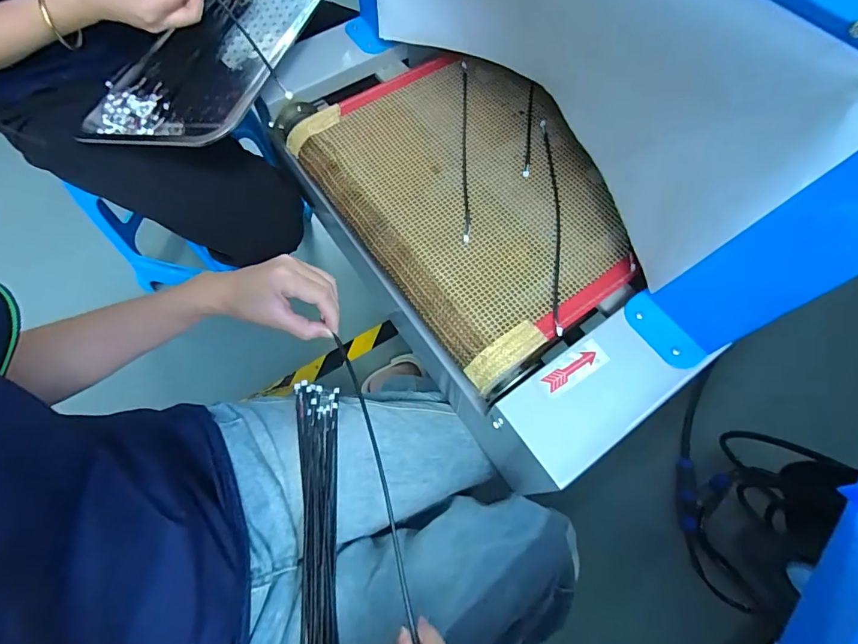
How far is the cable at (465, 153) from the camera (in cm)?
54.8
